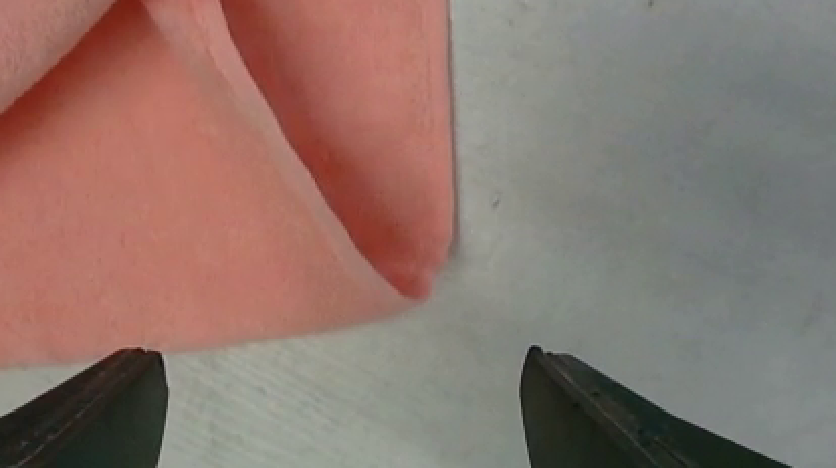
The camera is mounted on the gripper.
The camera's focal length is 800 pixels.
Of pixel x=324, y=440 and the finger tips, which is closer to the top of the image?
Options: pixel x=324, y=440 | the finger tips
the finger tips

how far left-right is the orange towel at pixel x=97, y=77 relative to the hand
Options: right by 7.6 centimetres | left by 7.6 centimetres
left by 7.6 centimetres

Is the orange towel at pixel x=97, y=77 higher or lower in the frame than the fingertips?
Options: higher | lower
higher

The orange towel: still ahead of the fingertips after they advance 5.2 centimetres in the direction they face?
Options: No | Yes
Yes

